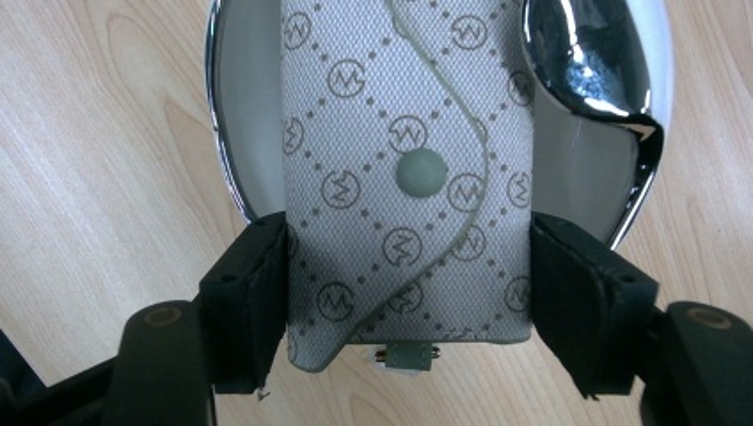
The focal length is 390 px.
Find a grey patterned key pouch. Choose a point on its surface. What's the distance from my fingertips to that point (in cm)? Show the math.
Where the fingertips would meet: at (406, 235), depth ≈ 11.2 cm
Grey patterned key pouch: at (409, 87), depth ≈ 8.1 cm
Ahead = object depth - fingertip depth = 8.1 - 11.2 = -3.1 cm
Right of the fingertips ≈ -0.2 cm
Down from the fingertips ≈ -3.3 cm
Total distance = sqrt(ahead^2 + right^2 + down^2) = sqrt((-3.1)^2 + (-0.2)^2 + (-3.3)^2) = 4.5 cm
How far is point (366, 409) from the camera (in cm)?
22.0
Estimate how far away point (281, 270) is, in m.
0.083
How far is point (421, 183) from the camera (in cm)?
8.2
